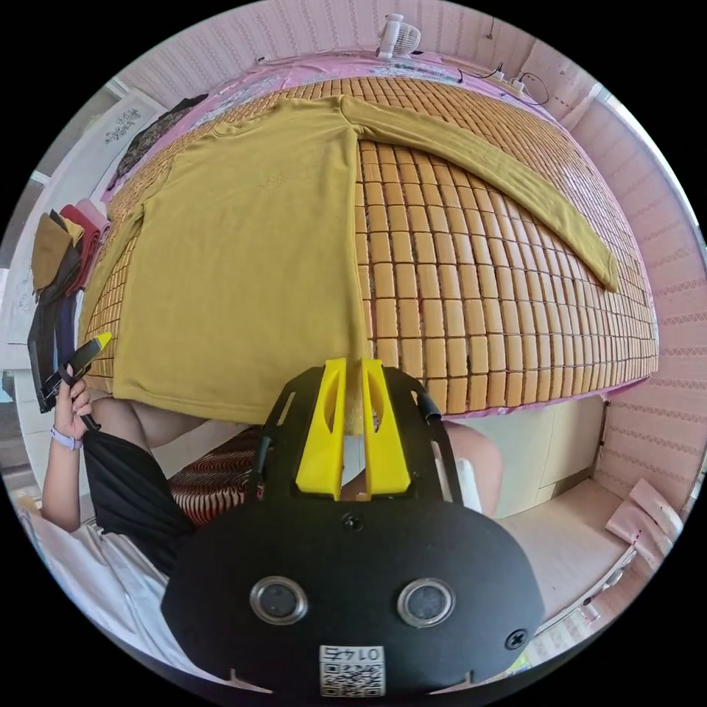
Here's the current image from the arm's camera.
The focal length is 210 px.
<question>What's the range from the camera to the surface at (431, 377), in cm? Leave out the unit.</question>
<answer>20.3</answer>
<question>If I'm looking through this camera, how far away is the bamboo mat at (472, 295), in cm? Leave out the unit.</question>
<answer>20.1</answer>
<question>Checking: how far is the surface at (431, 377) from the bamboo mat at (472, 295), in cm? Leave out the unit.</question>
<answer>10.3</answer>
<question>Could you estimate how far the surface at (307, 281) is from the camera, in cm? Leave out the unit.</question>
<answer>20.6</answer>
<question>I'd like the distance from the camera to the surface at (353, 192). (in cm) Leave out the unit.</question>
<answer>20.5</answer>
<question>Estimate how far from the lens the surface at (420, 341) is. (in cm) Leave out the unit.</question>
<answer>20.5</answer>
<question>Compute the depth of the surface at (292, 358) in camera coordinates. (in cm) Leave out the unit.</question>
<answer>20.8</answer>
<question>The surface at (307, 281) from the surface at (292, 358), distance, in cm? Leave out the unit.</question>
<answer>8.2</answer>
